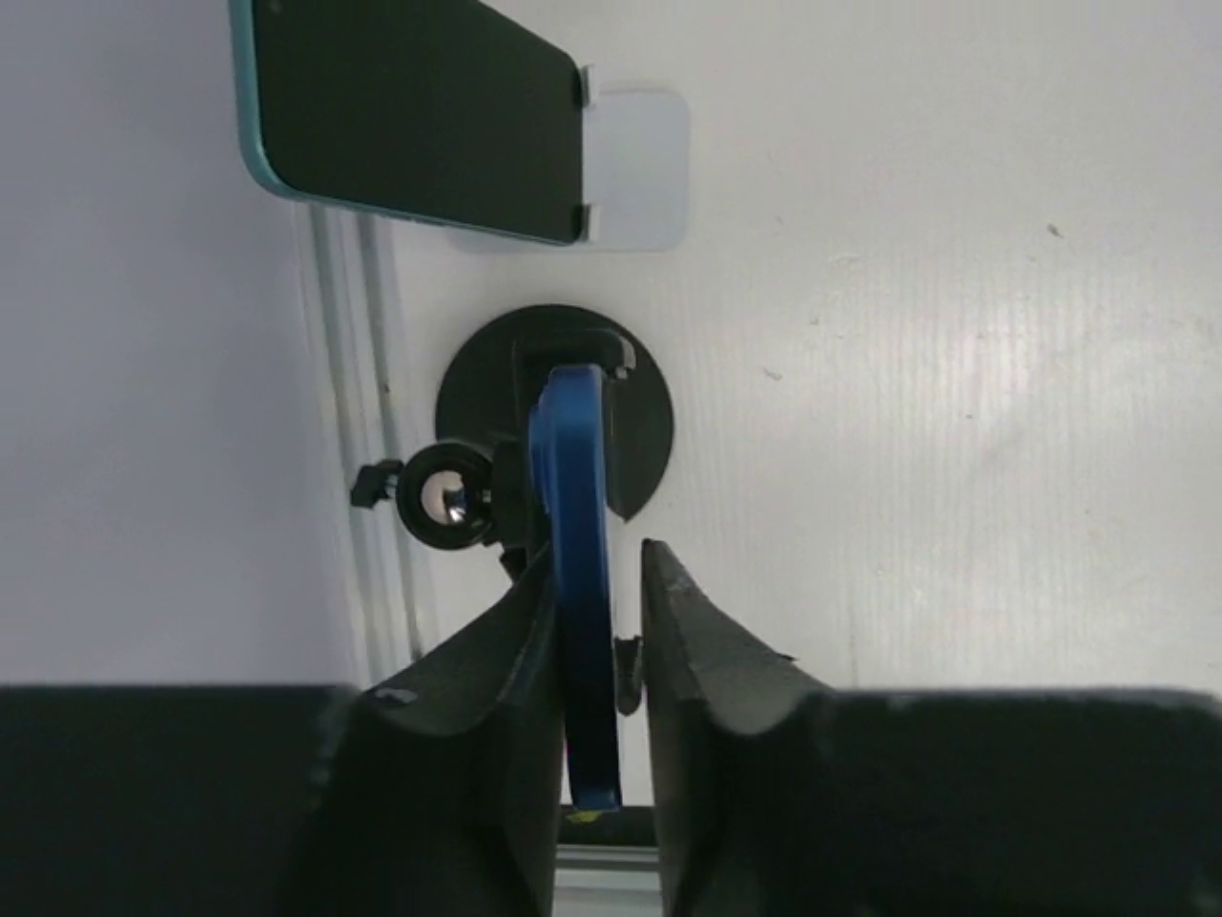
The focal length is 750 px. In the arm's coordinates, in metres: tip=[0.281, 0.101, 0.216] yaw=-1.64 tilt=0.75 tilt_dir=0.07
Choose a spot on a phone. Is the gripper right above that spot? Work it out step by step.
Phone: pixel (417, 109)
Going straight down, the gripper lands at: (670, 443)
Offset right in the image ~ -0.064 m
Offset up in the image ~ 0.110 m
Image right, in the arm's axes = (cos(yaw), sin(yaw)) = (cos(-1.64), sin(-1.64)) = (-0.069, -0.998)
Image up, in the arm's axes = (-sin(yaw), cos(yaw)) = (0.998, -0.069)
Move = offset right * image right + offset up * image up = -0.064 * (-0.069, -0.998) + 0.110 * (0.998, -0.069) = (0.114, 0.056) m
Goal = tip + move = (0.281, 0.101) + (0.114, 0.056) = (0.395, 0.157) m
Length of the move = sqrt(0.114**2 + 0.056**2) = 0.127 m
Lined up (within 0.02 m)? 0.127 >= 0.02, so no
